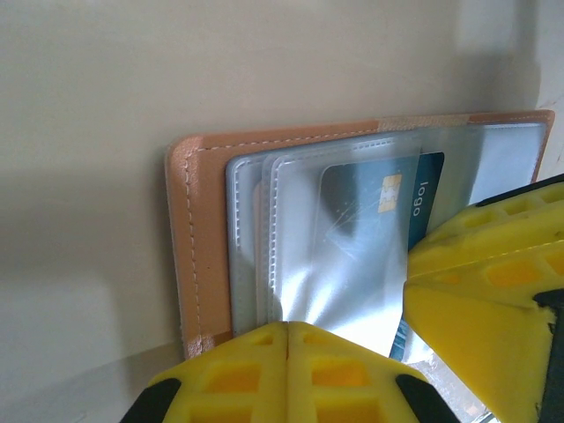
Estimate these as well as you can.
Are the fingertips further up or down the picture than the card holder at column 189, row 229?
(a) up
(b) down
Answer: (b)
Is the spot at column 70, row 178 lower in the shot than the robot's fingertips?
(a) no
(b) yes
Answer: (a)
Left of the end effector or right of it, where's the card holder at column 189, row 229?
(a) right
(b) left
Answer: (b)
